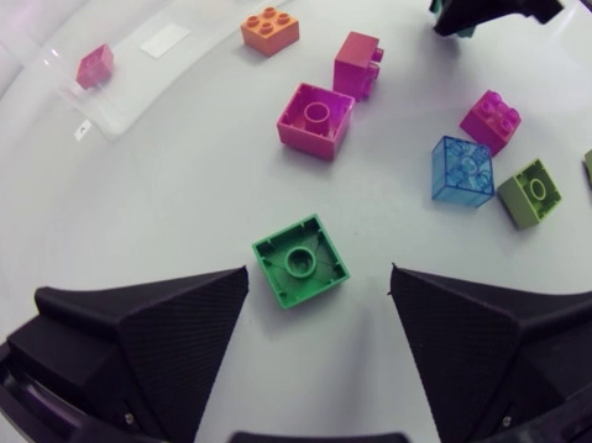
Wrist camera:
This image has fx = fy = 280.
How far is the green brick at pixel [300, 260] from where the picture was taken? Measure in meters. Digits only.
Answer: 0.13
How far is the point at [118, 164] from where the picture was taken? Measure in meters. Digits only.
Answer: 0.17
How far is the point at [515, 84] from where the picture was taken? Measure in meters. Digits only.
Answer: 0.16
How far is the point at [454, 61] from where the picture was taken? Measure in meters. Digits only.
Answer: 0.17
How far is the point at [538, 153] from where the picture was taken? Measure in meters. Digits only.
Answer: 0.14
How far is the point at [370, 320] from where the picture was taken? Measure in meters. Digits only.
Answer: 0.13
